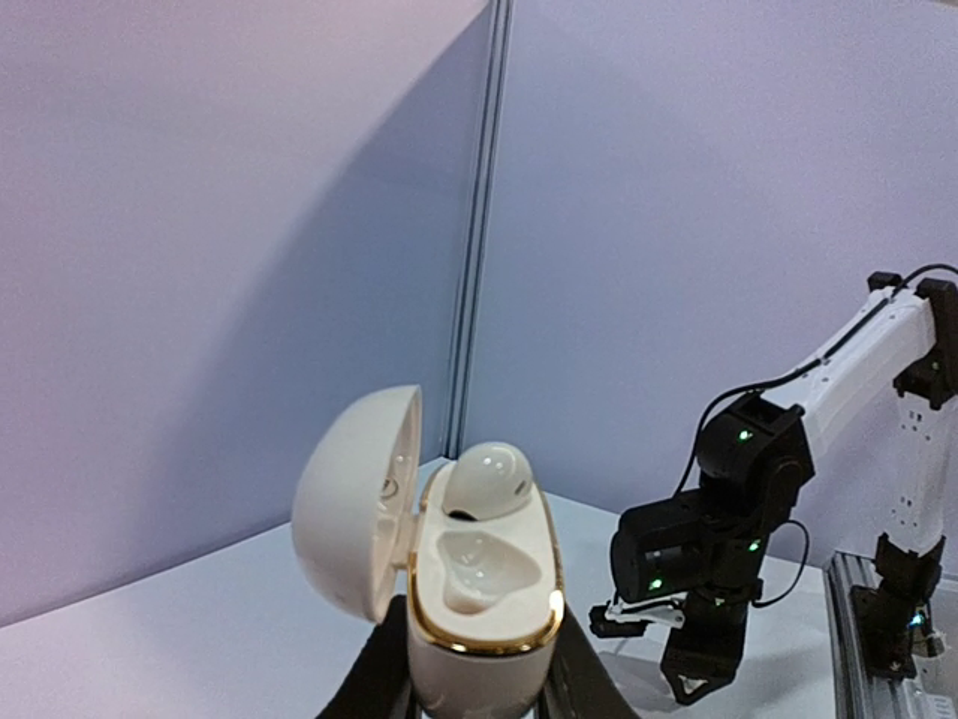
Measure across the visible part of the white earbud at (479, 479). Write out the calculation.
Actual size ≈ 1.4 cm
Edge pixels: (450, 475), (530, 488)
Size in the image = √((530 − 450)² + (488 − 475)²) = 81 px
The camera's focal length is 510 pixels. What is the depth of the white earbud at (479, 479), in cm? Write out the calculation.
Distance = focal length × actual size ÷ size in the image = 510 × 1.4 ÷ 81 = 8.8 cm
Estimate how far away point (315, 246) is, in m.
0.62
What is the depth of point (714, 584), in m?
0.33
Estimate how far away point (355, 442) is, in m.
0.08
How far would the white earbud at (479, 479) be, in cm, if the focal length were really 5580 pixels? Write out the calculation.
Distance = focal length × actual size ÷ size in the image = 5580 × 1.4 ÷ 81 = 96.4 cm
